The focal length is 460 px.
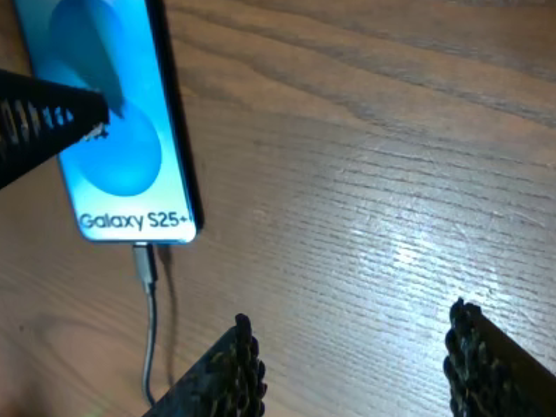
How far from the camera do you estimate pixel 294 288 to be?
0.241 metres

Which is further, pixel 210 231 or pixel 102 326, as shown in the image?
pixel 102 326

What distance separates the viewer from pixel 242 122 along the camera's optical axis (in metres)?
0.221

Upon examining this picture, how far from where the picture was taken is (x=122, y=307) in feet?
1.076

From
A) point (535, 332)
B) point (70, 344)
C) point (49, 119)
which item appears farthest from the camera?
point (70, 344)

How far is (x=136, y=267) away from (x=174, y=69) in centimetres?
12.7

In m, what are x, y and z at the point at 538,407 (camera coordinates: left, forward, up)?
(-0.035, 0.058, -0.027)

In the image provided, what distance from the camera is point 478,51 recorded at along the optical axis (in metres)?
0.155

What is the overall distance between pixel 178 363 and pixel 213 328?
0.051m

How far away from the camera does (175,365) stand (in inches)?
12.60

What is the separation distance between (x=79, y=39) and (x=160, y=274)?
14.1cm

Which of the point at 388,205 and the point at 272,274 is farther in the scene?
the point at 272,274

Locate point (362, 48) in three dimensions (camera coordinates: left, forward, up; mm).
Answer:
(-34, 178, 65)

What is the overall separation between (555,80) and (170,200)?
19.3cm

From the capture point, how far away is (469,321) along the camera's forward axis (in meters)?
0.081

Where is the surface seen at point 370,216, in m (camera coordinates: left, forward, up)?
(-0.042, 0.202, -0.003)

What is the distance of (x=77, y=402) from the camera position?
41.2 centimetres

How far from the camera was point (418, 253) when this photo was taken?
19.6cm

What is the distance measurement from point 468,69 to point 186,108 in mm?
140

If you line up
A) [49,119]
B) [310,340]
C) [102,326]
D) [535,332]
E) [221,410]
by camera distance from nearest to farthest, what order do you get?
[221,410]
[535,332]
[49,119]
[310,340]
[102,326]

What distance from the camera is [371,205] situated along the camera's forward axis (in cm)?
20.0

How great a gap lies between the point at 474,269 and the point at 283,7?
0.137 metres

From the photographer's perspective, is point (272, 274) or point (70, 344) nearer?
point (272, 274)
